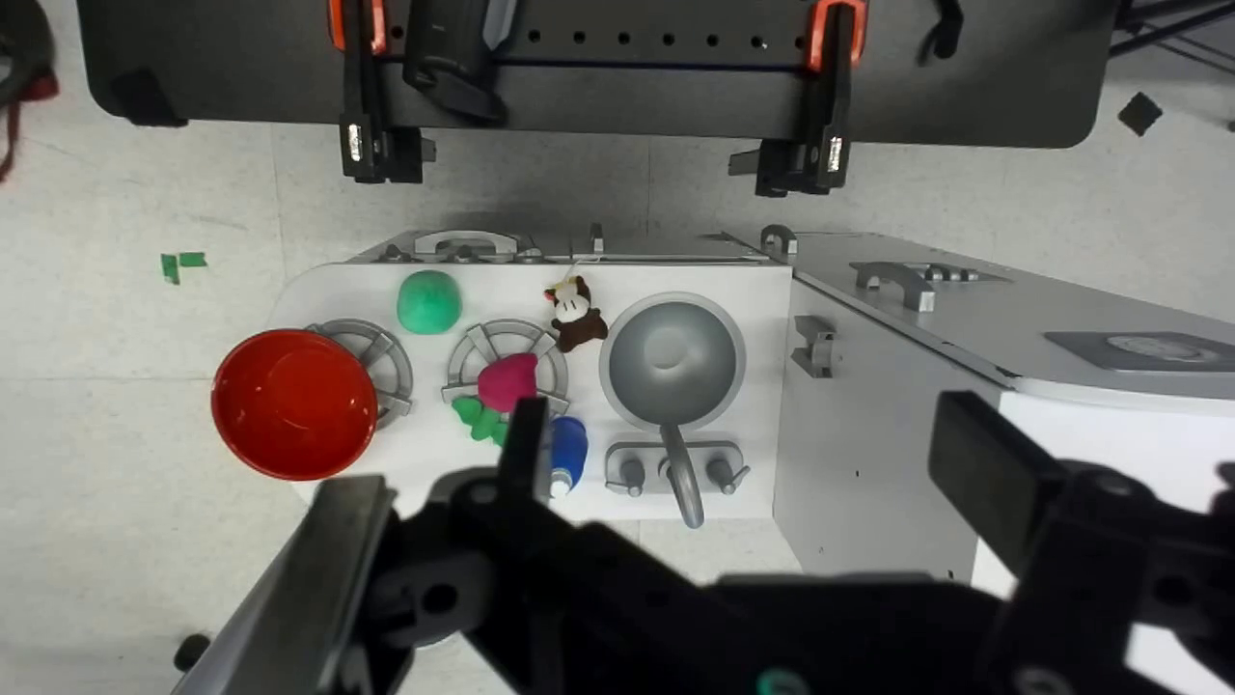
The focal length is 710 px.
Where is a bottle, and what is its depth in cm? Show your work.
Location: (569, 451)
Edge pixels: (568, 493), (569, 417)
Size in the image = sqrt((569 - 568)^2 + (493 - 417)^2) = 76 px
Physical size: about 8.3 cm
Depth = focal length * physical size / size in the image = 710 * 8.3 / 76 = 77.5 cm
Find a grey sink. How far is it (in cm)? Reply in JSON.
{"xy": [673, 363], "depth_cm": 81.4}
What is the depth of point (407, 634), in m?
0.112
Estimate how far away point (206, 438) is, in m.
1.229
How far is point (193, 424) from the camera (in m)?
1.220
